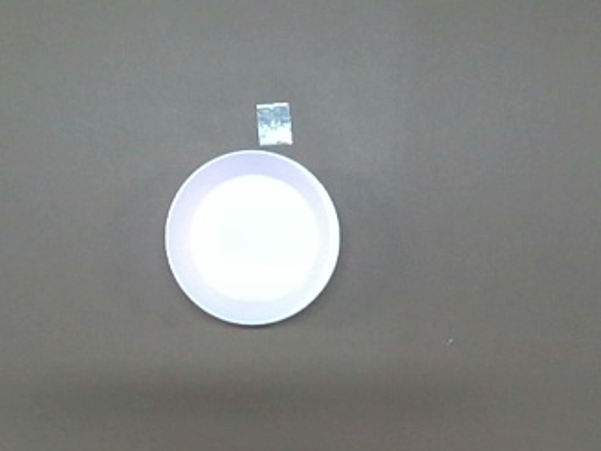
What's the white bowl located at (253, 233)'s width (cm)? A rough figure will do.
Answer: 12 centimeters
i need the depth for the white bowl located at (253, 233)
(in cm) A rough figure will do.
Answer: 52 centimeters
